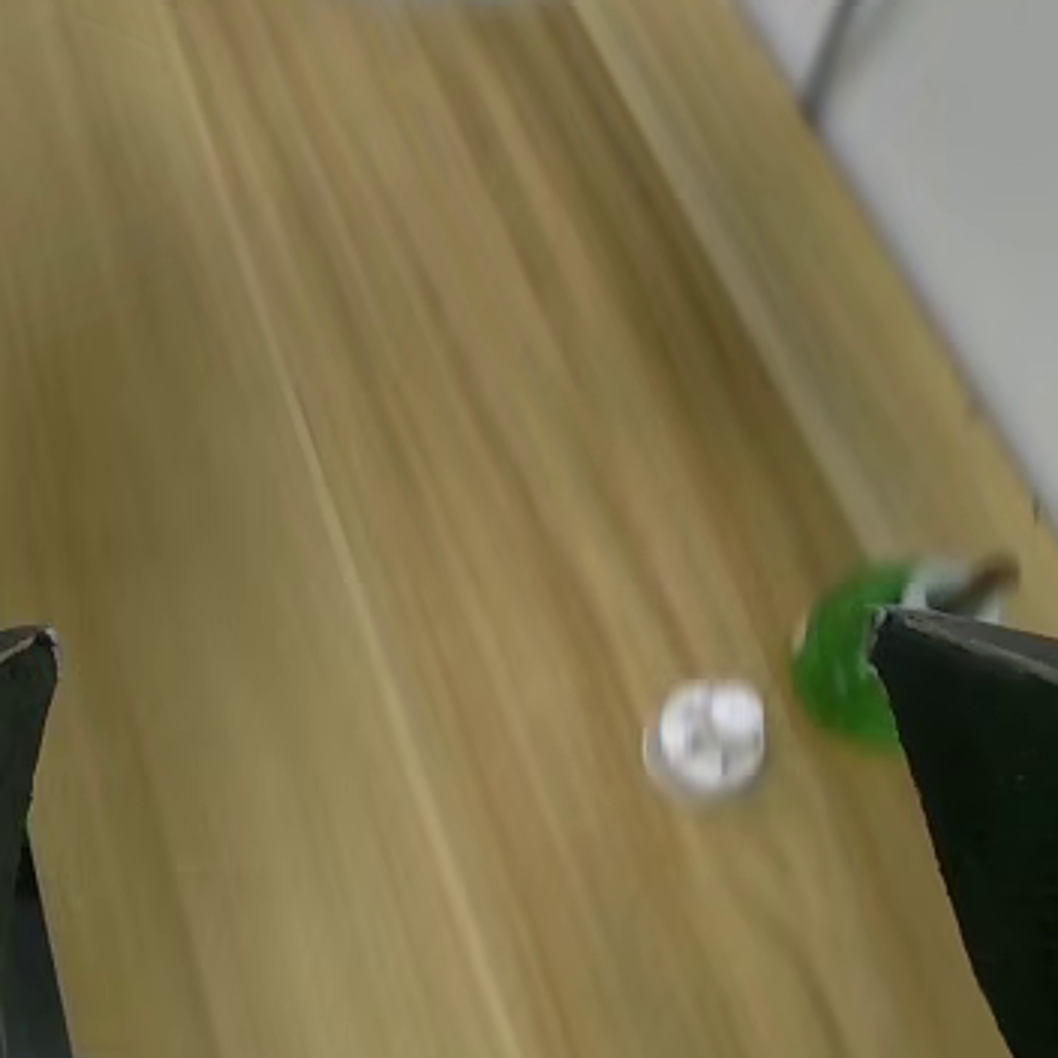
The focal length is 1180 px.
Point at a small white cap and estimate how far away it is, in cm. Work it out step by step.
Location: (707, 737)
Opposite edges: (647, 739), (764, 739)
Apparent size = 764 − 647 = 117 px
Actual size ≈ 3.1 cm
Depth = focal length × actual size / apparent size = 1180 × 3.1 / 117 = 31.3 cm
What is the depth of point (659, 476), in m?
0.342
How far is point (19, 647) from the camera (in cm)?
9.5
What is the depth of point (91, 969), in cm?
28.7
